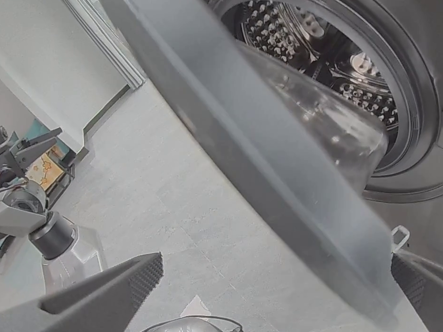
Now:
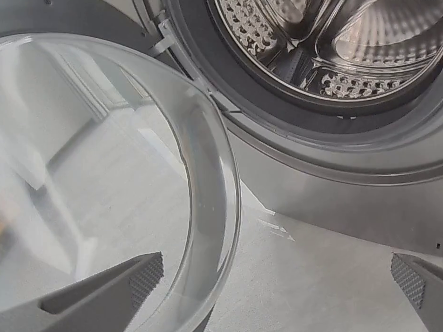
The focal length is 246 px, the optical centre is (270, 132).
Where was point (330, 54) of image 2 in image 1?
[346, 70]
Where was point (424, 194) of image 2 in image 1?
[389, 209]
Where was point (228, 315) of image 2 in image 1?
[245, 274]
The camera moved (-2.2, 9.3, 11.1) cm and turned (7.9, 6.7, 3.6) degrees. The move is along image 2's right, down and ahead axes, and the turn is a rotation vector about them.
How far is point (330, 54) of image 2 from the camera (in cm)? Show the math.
Match in image 1: (346, 70)
Lens distortion: small
Without the rotation = (346, 70) rotated by (-7.9, -6.7, -3.6) degrees = (311, 103)
Parallax in y = 103 - 54 = 49 px
Pixels from centre = 103 - 132 = -29 px
Depth = (focal length × move down - pixels from centre × move ahead) / parallax = (246 × 9.3 - (-29) × 11.1) / 49 = (2287.8 - (-321.9)) / 49 = 2609.7 / 49 = 53.3 cm
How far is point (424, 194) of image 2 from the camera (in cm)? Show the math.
Match in image 1: (389, 209)
Lens distortion: too large to triangulate
Estimated depth ≈ 25.9 cm
